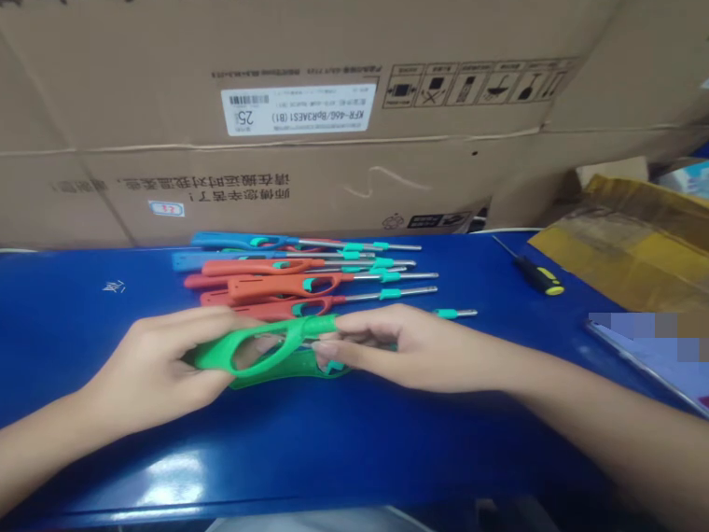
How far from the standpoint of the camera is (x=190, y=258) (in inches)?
13.99

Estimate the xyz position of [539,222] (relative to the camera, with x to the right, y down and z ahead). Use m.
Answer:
(0.275, -0.083, 0.568)

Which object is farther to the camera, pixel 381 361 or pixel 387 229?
pixel 387 229

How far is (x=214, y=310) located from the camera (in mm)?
178

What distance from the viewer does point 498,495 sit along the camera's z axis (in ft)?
1.05

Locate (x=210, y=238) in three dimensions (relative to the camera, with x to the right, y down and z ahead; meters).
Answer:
(-0.197, -0.052, 0.388)

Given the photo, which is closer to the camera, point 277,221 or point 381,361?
point 381,361

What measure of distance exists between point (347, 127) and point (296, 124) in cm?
5.3

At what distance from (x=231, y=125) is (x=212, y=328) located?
281 millimetres

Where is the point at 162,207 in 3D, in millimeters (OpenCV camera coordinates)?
(-249, -103, 359)

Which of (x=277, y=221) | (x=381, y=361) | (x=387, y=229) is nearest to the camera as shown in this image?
(x=381, y=361)

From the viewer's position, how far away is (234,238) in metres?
0.40

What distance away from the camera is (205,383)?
0.497ft

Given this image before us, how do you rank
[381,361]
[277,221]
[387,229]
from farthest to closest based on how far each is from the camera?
[387,229] > [277,221] > [381,361]

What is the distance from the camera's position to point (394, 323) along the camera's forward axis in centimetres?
20.3

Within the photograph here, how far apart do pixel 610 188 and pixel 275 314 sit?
1.354 feet

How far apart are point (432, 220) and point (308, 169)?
0.716 feet

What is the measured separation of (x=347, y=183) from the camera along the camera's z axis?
40.1 cm

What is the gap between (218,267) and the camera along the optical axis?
33.1 centimetres

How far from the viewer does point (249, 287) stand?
0.32 metres

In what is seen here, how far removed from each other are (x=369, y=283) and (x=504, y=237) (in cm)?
25.3

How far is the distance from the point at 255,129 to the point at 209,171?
0.08m
